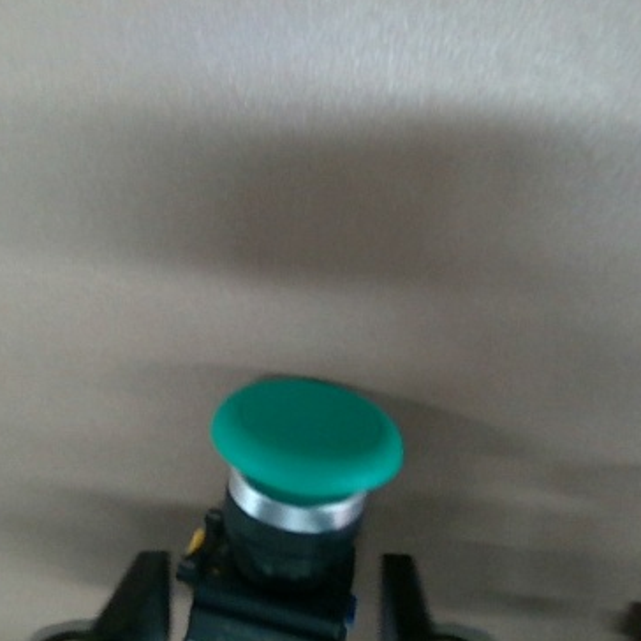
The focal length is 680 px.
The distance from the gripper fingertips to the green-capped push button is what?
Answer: 2.0 in
